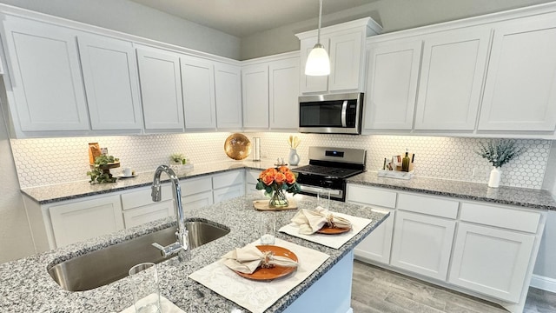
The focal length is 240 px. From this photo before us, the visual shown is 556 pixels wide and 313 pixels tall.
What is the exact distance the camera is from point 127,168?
2643 mm

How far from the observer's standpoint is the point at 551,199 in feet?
6.08

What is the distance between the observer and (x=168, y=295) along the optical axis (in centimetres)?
81

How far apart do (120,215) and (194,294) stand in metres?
1.91

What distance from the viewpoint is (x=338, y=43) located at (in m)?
2.60

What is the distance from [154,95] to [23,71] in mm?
1005

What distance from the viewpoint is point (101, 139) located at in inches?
102

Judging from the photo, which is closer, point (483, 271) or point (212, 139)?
point (483, 271)

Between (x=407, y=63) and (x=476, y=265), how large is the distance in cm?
191

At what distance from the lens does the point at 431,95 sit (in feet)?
7.45

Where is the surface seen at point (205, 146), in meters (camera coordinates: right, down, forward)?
(-1.09, -0.15, 3.61)

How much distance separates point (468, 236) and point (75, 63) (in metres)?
3.72

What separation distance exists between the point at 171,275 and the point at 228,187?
2387 mm

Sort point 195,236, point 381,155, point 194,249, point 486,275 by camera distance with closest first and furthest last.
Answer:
point 194,249
point 195,236
point 486,275
point 381,155

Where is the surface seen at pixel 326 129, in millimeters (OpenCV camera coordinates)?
(565, -311, 2805)

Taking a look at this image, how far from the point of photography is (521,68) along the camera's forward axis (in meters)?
1.90

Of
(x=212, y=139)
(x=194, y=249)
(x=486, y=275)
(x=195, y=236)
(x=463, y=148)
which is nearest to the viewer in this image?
(x=194, y=249)

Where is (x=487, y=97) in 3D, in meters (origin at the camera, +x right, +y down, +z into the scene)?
(1.79, -0.50, 2.04)

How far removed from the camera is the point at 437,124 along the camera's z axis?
7.47ft

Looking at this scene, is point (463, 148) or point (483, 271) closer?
point (483, 271)

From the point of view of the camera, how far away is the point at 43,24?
194 cm

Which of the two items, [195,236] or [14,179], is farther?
[14,179]

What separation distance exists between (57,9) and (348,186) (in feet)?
10.8
